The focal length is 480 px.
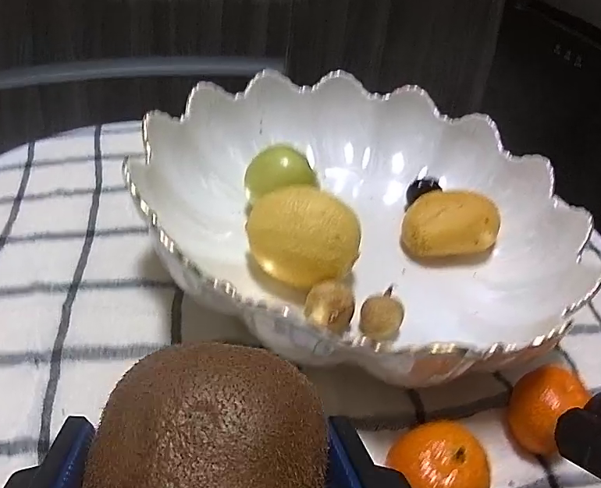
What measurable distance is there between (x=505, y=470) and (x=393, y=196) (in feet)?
0.73

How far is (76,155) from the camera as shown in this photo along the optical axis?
0.38 meters

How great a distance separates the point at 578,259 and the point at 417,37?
28.01 inches

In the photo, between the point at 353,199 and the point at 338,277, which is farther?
the point at 353,199

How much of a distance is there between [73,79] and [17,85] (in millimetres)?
109

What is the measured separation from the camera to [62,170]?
35.5 cm

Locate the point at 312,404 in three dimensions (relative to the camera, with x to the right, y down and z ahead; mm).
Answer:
(3, 35, 101)

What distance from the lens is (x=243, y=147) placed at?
0.35 metres

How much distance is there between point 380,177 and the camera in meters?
0.38

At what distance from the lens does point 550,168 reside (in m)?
0.31

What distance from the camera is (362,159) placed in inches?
15.19

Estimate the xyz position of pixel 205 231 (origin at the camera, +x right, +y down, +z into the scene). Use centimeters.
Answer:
(-5.7, -0.8, 28.5)

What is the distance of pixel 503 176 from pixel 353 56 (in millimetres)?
587

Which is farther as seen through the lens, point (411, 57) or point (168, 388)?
point (411, 57)

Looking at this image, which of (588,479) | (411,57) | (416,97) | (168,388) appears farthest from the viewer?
(411,57)

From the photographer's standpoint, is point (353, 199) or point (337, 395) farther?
point (353, 199)

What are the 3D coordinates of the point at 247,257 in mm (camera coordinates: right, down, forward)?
(-31, 8, 287)

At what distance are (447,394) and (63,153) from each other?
0.35 metres

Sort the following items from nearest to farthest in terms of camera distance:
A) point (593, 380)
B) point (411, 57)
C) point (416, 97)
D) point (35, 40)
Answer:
point (593, 380) < point (416, 97) < point (35, 40) < point (411, 57)

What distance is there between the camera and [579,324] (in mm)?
298

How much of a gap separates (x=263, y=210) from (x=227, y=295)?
0.241 ft

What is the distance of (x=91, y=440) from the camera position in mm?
91

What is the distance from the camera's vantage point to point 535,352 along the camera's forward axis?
0.636 feet
